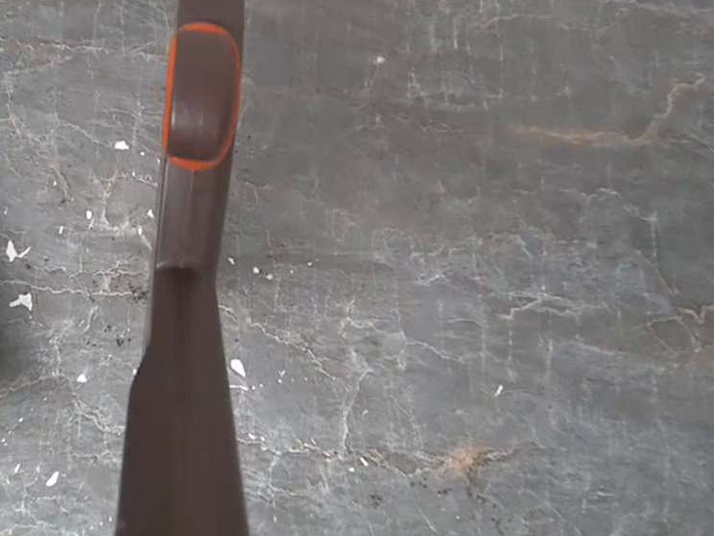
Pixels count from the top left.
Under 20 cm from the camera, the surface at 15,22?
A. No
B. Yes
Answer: A. No
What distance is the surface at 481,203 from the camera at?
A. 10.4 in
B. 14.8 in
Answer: B. 14.8 in
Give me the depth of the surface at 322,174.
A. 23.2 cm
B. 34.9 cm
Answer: B. 34.9 cm
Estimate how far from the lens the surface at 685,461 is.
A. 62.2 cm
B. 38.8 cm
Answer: B. 38.8 cm
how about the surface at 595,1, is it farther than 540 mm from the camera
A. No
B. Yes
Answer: A. No
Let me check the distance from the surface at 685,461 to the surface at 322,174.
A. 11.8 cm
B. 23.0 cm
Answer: B. 23.0 cm
